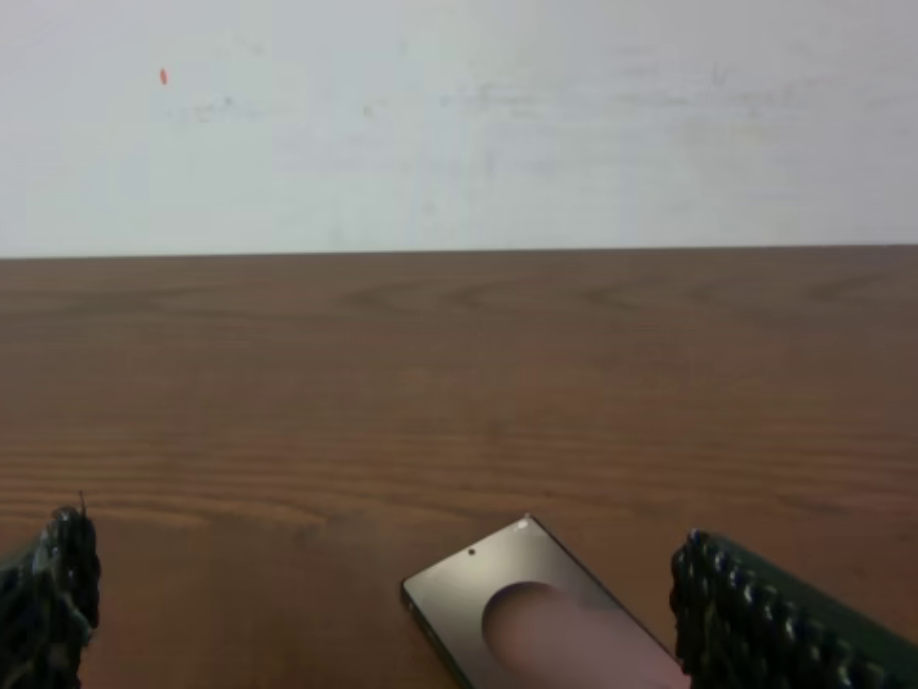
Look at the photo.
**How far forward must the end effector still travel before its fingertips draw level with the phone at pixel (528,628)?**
The phone at pixel (528,628): 4.3 in.

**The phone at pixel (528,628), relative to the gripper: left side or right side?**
The phone at pixel (528,628)? right.

